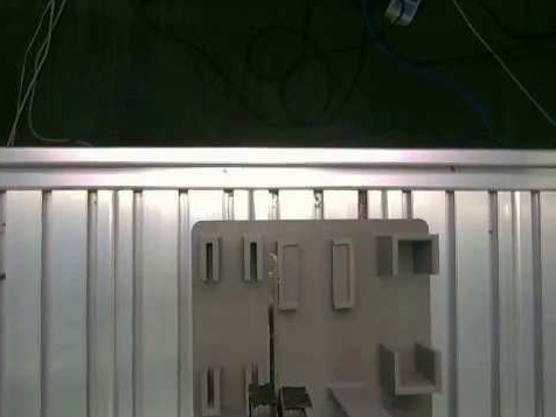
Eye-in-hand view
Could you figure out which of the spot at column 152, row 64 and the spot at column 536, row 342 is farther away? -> the spot at column 152, row 64
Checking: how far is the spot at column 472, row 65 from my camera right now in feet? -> It's about 4.4 ft away.
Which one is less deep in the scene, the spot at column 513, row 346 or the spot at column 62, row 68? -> That's the spot at column 513, row 346.
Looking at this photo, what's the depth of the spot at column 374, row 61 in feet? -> Roughly 4.3 ft from the viewpoint.
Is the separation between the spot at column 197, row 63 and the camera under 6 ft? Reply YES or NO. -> YES
